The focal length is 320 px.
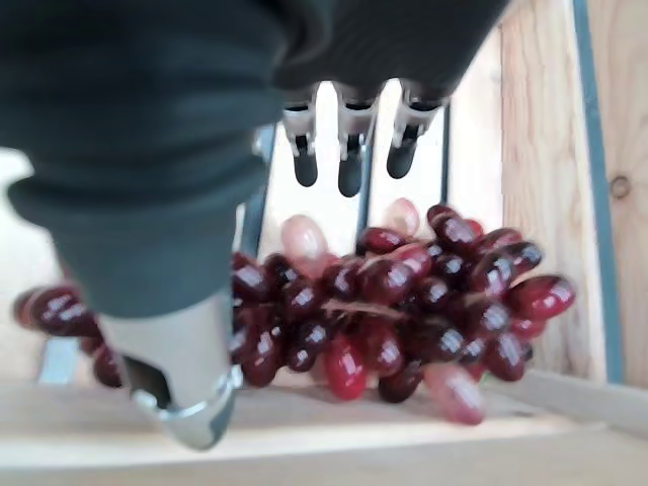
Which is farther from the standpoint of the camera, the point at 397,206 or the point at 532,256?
the point at 397,206

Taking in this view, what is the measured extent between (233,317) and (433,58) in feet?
0.34

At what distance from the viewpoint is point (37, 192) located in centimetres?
4.4

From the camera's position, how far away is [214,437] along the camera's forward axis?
0.249 feet

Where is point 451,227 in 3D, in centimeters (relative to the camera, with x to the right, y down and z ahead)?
(7.7, -1.6, 17.4)

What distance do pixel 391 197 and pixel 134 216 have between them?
0.21m

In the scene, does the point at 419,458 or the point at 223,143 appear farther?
the point at 419,458

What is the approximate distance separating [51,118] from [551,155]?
29.1 centimetres

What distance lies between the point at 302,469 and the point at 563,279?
0.491 feet

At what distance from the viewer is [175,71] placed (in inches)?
1.59

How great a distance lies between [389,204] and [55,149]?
0.681 feet

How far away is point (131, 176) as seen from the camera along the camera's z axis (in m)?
0.04

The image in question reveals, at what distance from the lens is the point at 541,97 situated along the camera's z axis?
24.8cm

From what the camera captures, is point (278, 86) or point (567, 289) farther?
point (567, 289)

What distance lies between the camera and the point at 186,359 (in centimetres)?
6.3

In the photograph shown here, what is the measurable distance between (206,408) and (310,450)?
0.04 metres

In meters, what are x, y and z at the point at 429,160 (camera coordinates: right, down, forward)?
(0.094, -0.076, 0.250)

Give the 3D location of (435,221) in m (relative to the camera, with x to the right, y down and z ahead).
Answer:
(0.072, -0.020, 0.181)

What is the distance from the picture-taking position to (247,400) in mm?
125

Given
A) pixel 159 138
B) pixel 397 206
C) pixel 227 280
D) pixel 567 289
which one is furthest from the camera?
pixel 397 206

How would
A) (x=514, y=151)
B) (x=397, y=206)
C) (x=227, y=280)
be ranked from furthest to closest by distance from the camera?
(x=514, y=151) > (x=397, y=206) > (x=227, y=280)

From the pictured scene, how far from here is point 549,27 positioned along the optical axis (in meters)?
0.25

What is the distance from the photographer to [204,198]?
49mm
